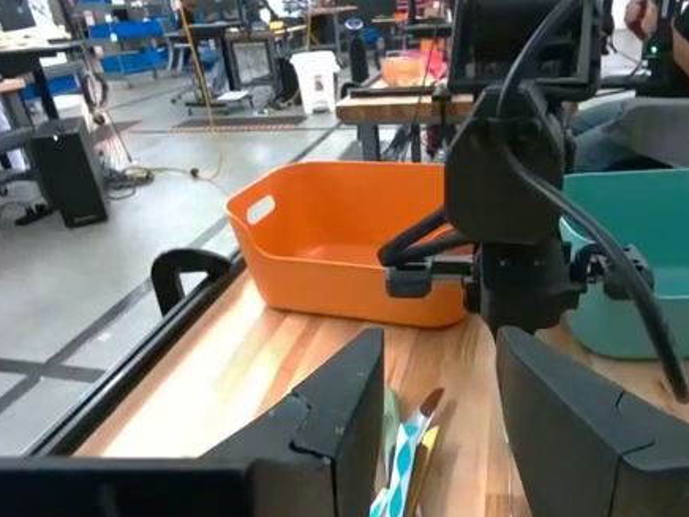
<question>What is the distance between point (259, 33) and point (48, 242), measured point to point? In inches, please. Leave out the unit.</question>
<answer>122.2</answer>
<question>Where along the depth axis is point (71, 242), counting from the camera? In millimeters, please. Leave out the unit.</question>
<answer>3258</answer>
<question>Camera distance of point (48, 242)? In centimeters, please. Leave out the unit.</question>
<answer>329.7</answer>
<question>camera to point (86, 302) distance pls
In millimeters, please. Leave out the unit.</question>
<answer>2543</answer>
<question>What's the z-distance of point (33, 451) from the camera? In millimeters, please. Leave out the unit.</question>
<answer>413</answer>
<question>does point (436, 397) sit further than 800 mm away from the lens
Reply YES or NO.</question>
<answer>NO.</answer>
